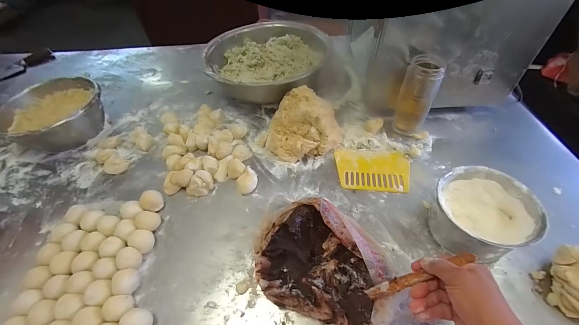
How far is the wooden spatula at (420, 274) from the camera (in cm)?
38.5
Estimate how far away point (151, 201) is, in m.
0.538
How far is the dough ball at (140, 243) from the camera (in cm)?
50.5
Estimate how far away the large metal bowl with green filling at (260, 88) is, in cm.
82.8
